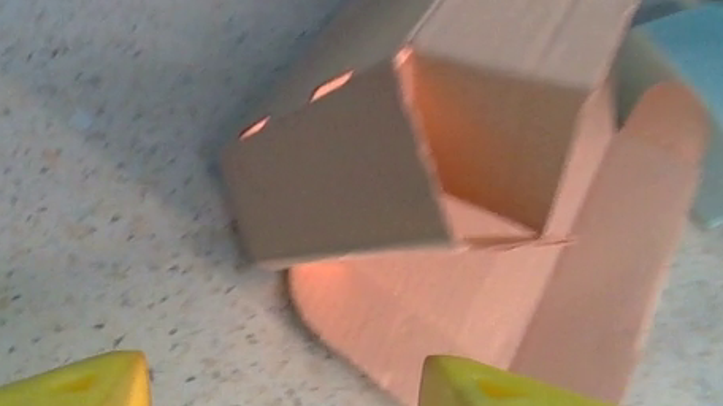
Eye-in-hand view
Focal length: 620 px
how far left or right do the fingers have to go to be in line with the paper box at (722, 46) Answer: right 231 millimetres
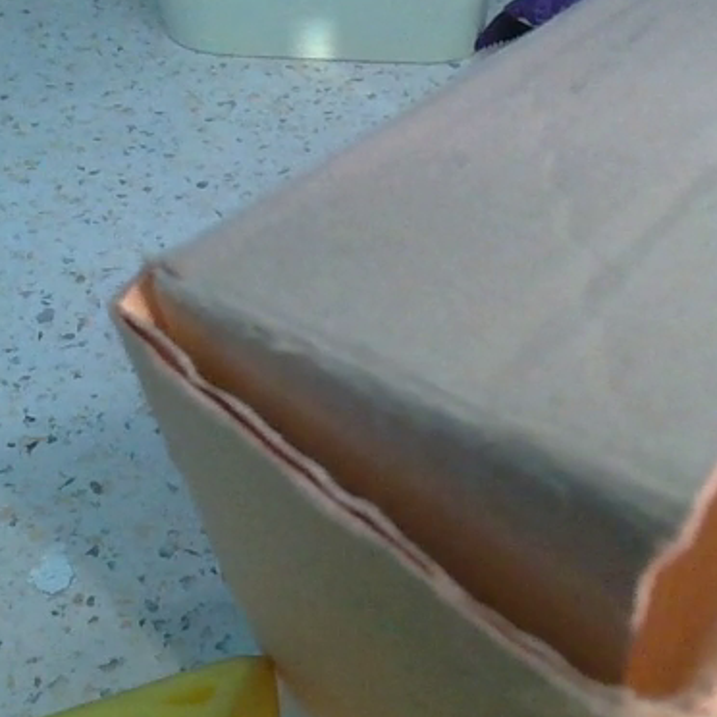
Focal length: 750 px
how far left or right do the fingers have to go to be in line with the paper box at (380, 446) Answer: left 3 millimetres
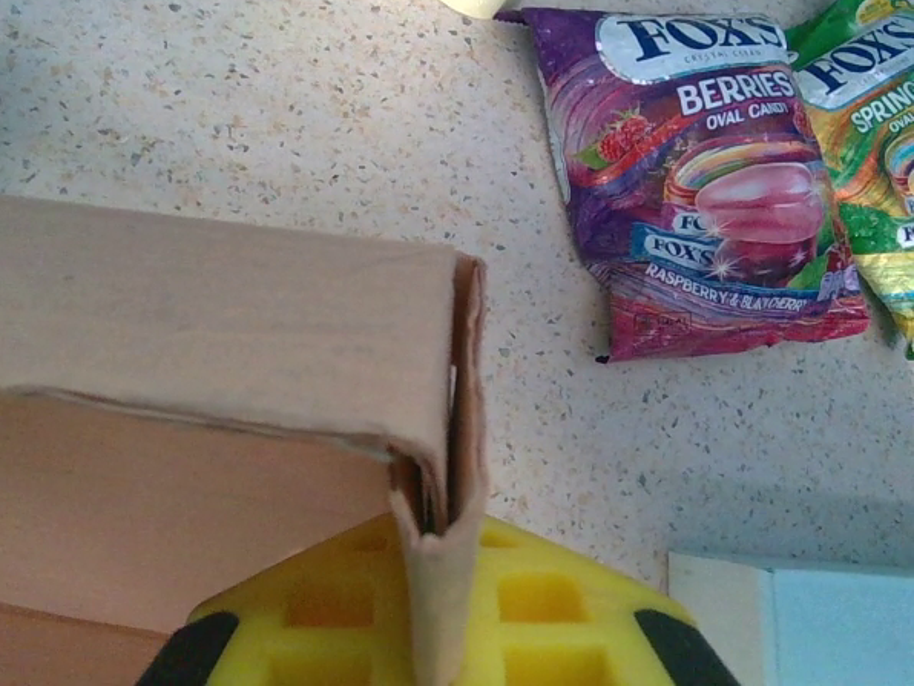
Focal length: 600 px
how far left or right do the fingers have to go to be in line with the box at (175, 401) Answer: left 29 millimetres
